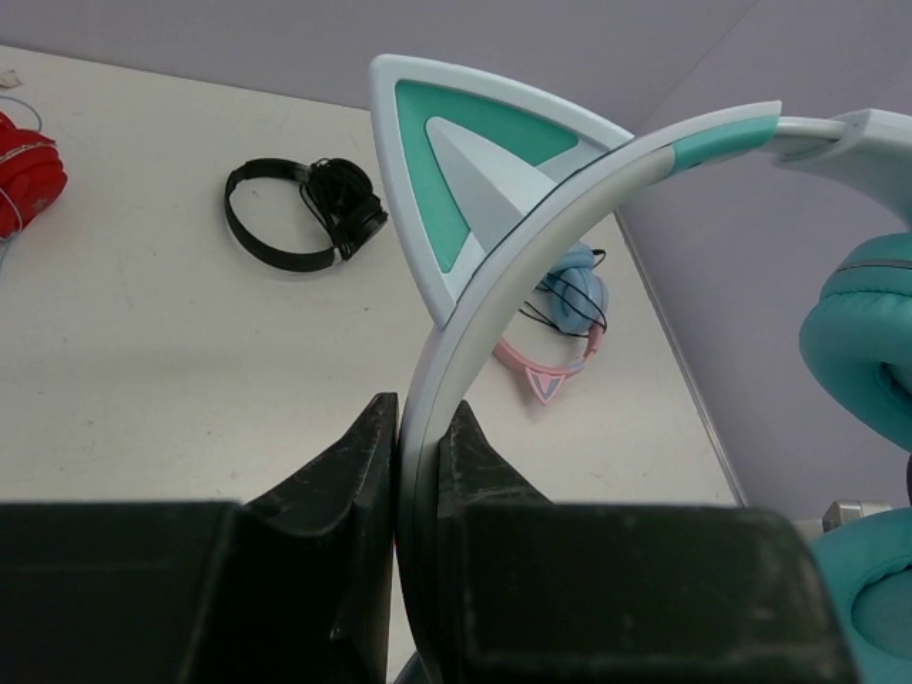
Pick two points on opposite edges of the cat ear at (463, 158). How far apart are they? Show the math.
Actual size ≈ 3.9 cm
Edge pixels: (372, 67), (522, 218)
Size in pixels = √((522 - 372)² + (218 - 67)²) = 213 px
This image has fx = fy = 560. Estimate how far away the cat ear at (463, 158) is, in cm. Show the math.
Depth = focal length × actual size / size in pixels = 560 × 3.9 / 213 = 10.3 cm
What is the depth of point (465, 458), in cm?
9.9
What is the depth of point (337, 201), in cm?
62.1
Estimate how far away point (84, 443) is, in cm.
46.7
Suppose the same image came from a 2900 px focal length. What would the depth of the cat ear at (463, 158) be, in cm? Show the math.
Depth = focal length × actual size / size in pixels = 2900 × 3.9 / 213 = 53.1 cm
